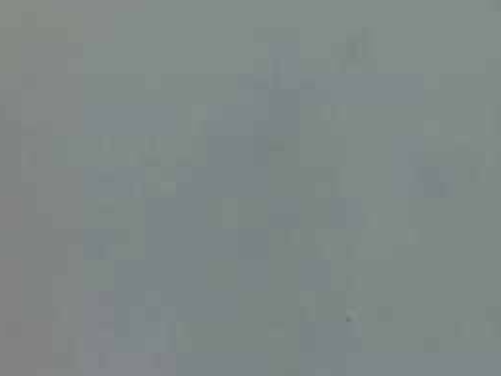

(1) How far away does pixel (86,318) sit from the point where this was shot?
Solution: 40.9 centimeters
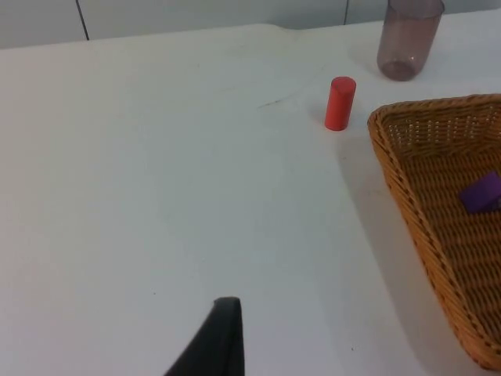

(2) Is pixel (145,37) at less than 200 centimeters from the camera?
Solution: yes
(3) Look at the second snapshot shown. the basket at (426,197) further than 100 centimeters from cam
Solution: no
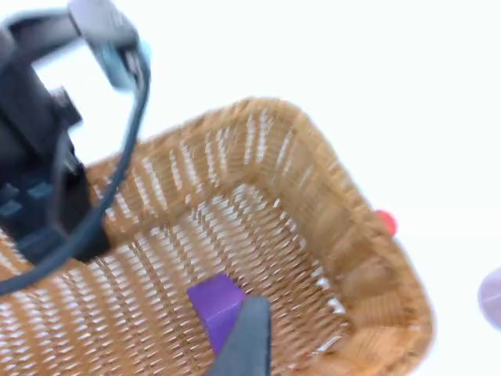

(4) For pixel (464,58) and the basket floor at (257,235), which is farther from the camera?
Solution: pixel (464,58)
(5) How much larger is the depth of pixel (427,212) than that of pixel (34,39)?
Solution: 26.1 centimeters
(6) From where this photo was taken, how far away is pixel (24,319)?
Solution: 41.9 centimeters
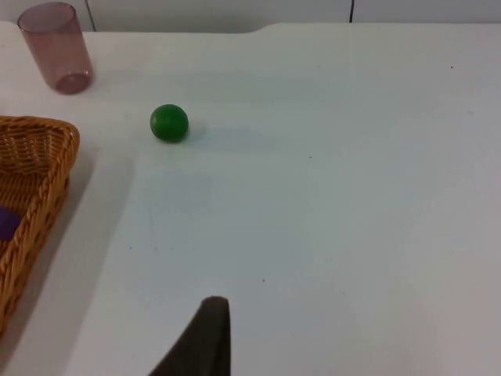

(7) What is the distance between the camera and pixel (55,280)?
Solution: 46.1 centimeters
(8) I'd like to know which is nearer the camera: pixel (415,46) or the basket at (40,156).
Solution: the basket at (40,156)
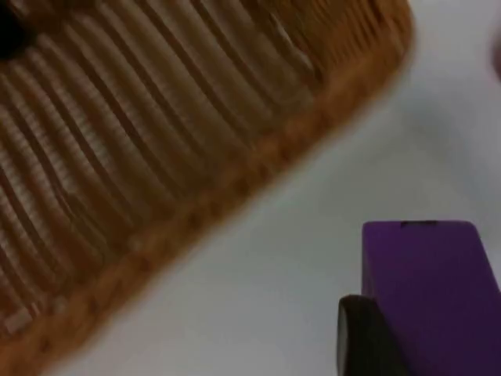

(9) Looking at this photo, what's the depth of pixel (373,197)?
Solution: 37.9 centimeters
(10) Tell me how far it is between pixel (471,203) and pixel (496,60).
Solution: 12.5 centimeters
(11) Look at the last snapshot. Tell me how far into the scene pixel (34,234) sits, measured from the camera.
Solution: 37.4 centimeters
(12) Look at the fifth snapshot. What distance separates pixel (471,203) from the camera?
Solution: 37.9 centimeters
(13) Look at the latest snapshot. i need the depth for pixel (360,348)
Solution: 9.0 centimeters
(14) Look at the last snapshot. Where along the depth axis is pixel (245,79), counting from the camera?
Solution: 39.6 centimeters
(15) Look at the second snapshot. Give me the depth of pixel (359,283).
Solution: 45.7 centimeters
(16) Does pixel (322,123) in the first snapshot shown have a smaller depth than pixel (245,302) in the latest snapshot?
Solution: no
